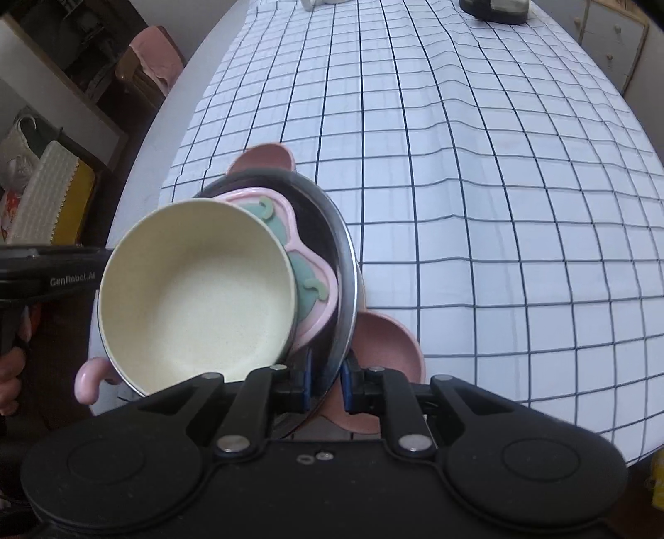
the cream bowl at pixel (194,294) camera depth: 6.6 in.
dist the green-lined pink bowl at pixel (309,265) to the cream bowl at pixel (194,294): 2.8 in.
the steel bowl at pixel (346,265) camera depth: 5.7 in.
